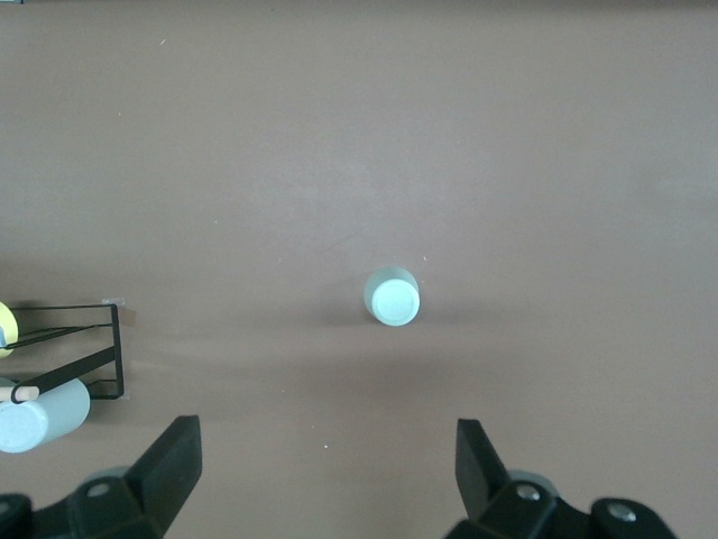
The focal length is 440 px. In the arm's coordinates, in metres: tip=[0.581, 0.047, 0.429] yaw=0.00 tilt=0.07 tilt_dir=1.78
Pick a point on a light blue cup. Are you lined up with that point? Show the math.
Light blue cup: pixel (393, 286)
Where the gripper would land: (356, 301)
Error right in the picture ≈ 0.046 m
Error up in the picture ≈ 0.027 m
Picture right, in the arm's axes = (cos(yaw), sin(yaw)) = (cos(0.00), sin(0.00)) = (1.000, 0.000)
Picture up, in the arm's axes = (-sin(yaw), cos(yaw)) = (0.000, 1.000)
Move = error right * picture right + error up * picture up = 0.046 * (1.000, 0.000) + 0.027 * (0.000, 1.000) = (0.046, 0.027) m
Target = tip + move = (0.581, 0.047) + (0.046, 0.027) = (0.627, 0.074) m
Length of the move = sqrt(0.046^2 + 0.027^2) = 0.053 m
Lined up (within 0.02 m)? 0.053 >= 0.02, so no
